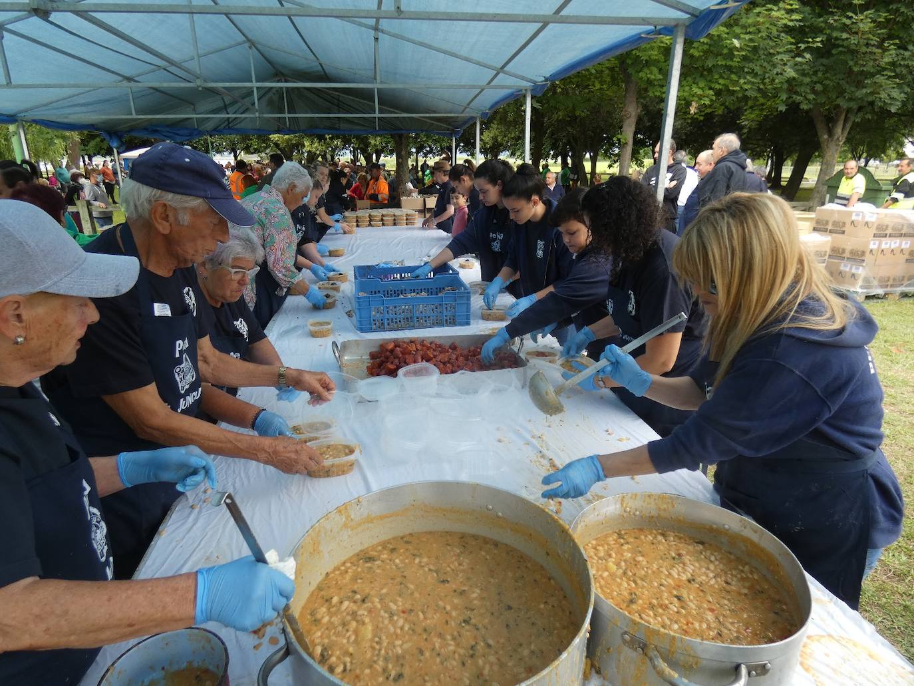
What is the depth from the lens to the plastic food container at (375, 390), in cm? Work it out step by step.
Opposite edges: (356, 391), (399, 384)
Physical span across the line of sight ≈ 19.1 cm
Apparent span = sqrt((399 - 356)^2 + (391 - 384)^2) = 44 px
Focal length ≈ 530 px
Depth = focal length * physical span / apparent span = 530 * 19.1 / 44 = 230.1 cm
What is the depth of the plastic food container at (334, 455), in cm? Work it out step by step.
Opposite edges: (309, 446), (359, 446)
Physical span across the line of sight ≈ 17.7 cm
Apparent span = 359 - 309 = 50 px
Depth = focal length * physical span / apparent span = 530 * 17.7 / 50 = 187.6 cm
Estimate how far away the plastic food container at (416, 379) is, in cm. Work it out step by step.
Opposite edges: (397, 377), (439, 377)
Physical span across the line of sight ≈ 18.1 cm
Apparent span = 439 - 397 = 42 px
Depth = focal length * physical span / apparent span = 530 * 18.1 / 42 = 228.4 cm
